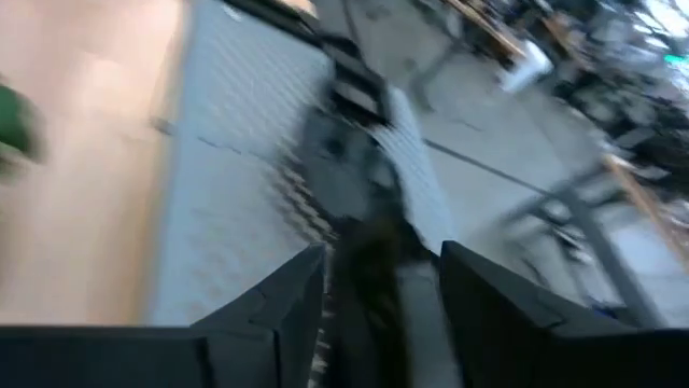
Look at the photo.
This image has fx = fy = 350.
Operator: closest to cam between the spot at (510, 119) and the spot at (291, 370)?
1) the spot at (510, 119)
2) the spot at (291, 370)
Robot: 2) the spot at (291, 370)
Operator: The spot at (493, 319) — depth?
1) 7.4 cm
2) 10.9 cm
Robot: 1) 7.4 cm
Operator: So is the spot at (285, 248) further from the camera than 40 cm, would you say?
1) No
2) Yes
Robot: 1) No
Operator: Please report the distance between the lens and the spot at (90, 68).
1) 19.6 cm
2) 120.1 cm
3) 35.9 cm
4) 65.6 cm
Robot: 3) 35.9 cm
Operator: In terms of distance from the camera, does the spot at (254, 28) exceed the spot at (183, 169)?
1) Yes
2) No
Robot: 1) Yes
